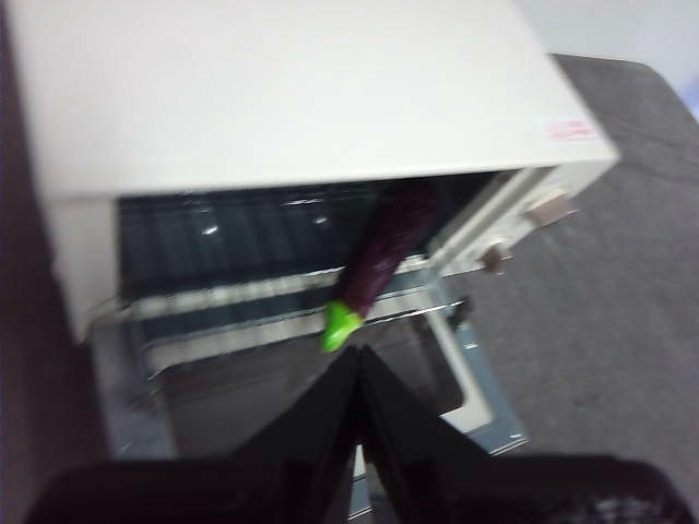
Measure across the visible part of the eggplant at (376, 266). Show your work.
Real size ≈ 3.3 cm
Endpoints: (352, 251), (391, 275)
Size in pixels = √((391 - 352)² + (275 - 251)²) = 46 px
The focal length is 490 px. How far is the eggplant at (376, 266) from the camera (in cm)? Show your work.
Depth = focal length · real size / size in pixels = 490 · 3.3 / 46 = 35.2 cm
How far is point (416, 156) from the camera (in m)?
0.274
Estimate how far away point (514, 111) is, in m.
0.335
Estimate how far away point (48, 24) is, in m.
0.223
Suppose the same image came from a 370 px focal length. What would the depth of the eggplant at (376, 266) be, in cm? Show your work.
Depth = focal length · real size / size in pixels = 370 · 3.3 / 46 = 26.5 cm
